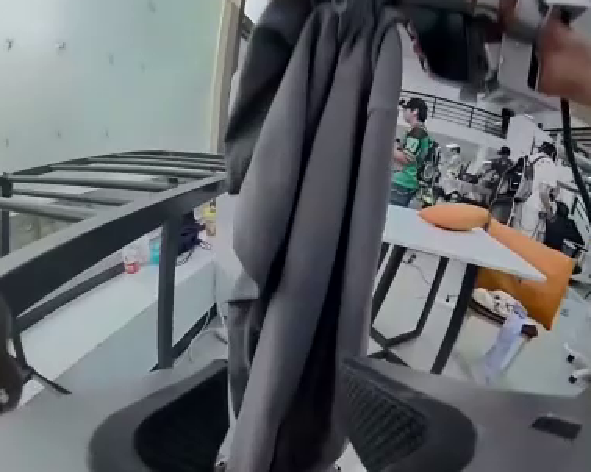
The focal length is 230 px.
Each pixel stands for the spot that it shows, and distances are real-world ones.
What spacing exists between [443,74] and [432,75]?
0.012m

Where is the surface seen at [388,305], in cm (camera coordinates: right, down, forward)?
(70.6, 52.2, 168.4)

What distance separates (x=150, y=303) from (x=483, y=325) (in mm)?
1592

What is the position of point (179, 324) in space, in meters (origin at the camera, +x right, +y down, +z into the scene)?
(-0.539, 0.407, 0.982)

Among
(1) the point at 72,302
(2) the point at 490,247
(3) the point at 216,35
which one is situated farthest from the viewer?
(3) the point at 216,35

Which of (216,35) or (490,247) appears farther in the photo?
(216,35)

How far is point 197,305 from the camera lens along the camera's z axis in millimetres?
1133

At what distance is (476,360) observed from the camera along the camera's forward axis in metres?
1.092

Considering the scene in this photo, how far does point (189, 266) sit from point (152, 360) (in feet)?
1.537

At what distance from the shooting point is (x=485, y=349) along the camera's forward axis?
1067 millimetres

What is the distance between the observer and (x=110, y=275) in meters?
0.863

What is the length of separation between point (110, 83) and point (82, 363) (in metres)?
1.037

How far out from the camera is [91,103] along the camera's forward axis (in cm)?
67.8

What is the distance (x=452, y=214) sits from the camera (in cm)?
93.9

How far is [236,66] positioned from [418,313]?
86.69 inches

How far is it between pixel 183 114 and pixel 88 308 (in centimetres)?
111.4

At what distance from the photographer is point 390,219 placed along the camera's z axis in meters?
0.895

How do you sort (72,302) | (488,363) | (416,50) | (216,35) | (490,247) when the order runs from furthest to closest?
(216,35), (488,363), (490,247), (72,302), (416,50)

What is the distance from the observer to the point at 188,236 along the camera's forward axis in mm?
1248

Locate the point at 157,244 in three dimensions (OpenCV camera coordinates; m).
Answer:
(-0.703, 0.039, 1.096)

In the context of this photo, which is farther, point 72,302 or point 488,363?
point 488,363

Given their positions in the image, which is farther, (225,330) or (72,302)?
(225,330)

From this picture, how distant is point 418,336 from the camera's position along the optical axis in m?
1.391
